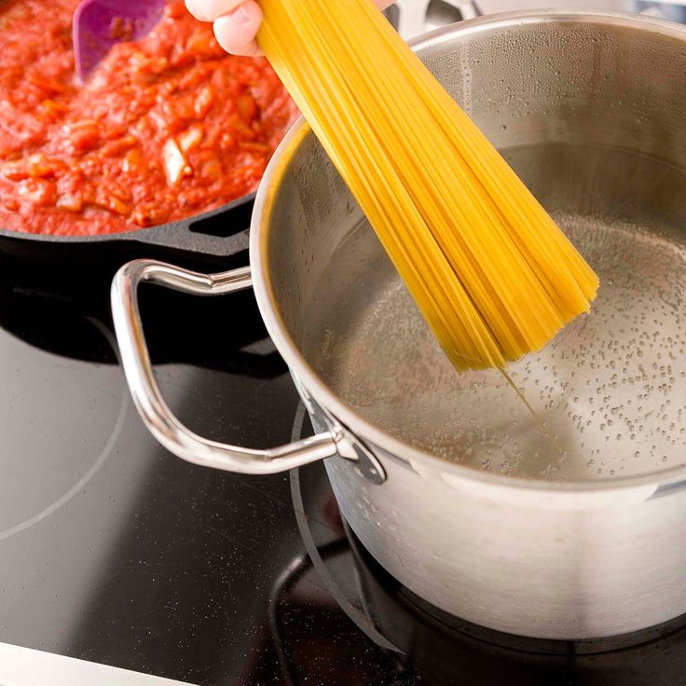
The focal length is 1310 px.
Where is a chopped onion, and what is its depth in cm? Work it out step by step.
Location: (173, 162)
Edges: (170, 138), (176, 184)
Apparent size = √((176 - 170)² + (184 - 138)²) = 46 px
True size ≈ 2.2 cm
Depth = focal length × true size / apparent size = 1310 × 2.2 / 46 = 62.7 cm
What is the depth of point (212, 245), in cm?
54.6
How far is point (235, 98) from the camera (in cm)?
64.6
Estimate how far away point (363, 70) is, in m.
0.469
